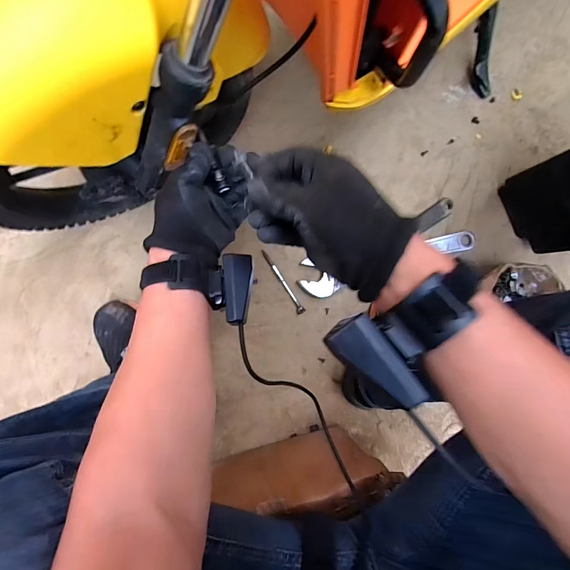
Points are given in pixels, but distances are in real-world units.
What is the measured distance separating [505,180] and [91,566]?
32.07 inches

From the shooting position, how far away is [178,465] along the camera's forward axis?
0.229 meters

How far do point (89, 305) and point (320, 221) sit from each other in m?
0.559

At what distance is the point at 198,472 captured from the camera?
0.777 ft

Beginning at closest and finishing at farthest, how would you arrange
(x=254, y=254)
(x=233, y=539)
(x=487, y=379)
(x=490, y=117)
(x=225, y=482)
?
(x=487, y=379) < (x=233, y=539) < (x=225, y=482) < (x=254, y=254) < (x=490, y=117)

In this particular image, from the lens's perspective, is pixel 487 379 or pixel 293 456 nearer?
pixel 487 379

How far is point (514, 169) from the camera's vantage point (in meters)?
0.699

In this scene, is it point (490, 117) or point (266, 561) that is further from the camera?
point (490, 117)

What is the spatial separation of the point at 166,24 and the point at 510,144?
2.353ft

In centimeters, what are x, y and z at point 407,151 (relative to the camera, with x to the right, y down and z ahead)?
(24.6, -26.6, 68.4)

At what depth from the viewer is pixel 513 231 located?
69.5 centimetres

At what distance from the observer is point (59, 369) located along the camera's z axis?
61.7 cm

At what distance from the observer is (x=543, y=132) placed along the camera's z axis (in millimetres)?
724

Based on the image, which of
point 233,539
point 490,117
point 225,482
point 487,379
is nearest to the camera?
point 487,379

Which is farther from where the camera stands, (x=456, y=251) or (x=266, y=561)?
(x=456, y=251)

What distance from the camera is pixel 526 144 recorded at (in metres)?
0.717

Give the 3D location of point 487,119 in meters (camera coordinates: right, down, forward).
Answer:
(0.418, -0.341, 0.706)

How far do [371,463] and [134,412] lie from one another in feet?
1.243

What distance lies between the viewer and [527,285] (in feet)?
2.281

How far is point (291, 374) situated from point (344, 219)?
476 millimetres

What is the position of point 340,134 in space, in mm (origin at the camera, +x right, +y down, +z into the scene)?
(107, -292, 665)

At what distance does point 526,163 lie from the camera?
2.290ft

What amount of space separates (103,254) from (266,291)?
309mm
